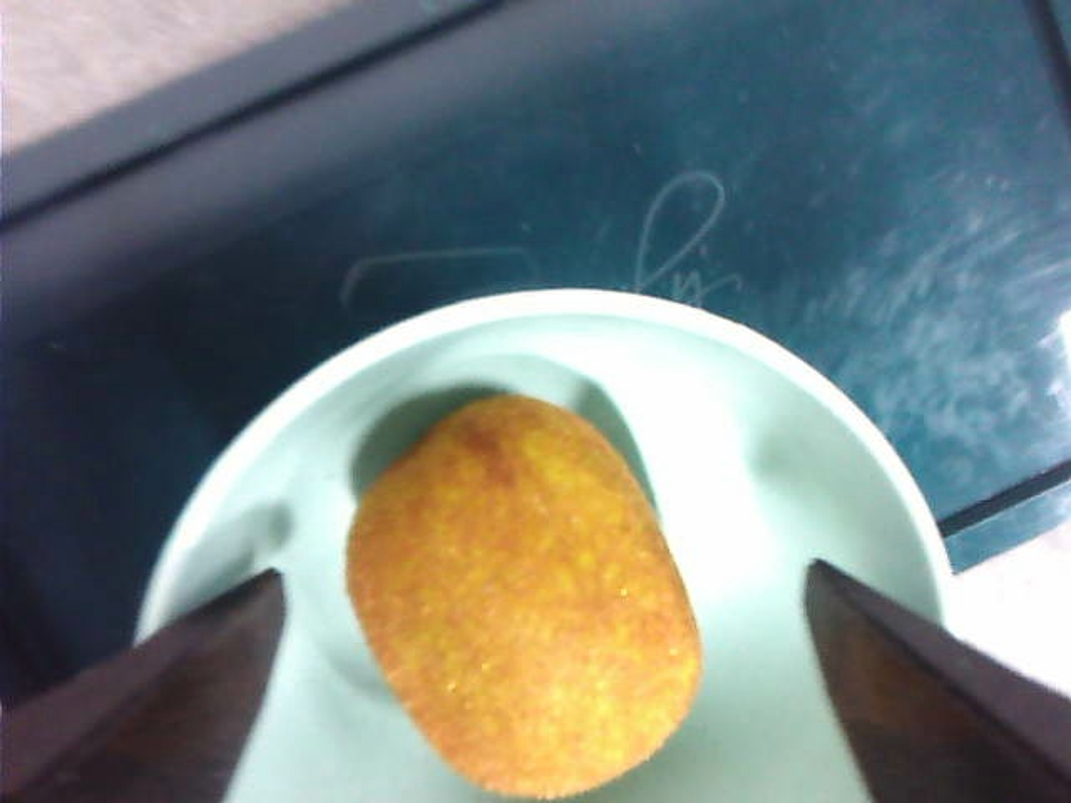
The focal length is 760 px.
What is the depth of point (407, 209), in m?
0.159
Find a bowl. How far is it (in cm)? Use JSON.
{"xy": [787, 485], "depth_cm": 15.2}
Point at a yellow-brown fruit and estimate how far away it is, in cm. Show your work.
Pixel: (521, 593)
Edges: (382, 670), (659, 532)
Size in pixels = √((659 − 382)² + (670 − 532)²) = 309 px
Actual size ≈ 5.3 cm
Depth = focal length × actual size ÷ size in pixels = 760 × 5.3 ÷ 309 = 13.0 cm
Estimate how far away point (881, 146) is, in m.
0.164
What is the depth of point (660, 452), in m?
0.163
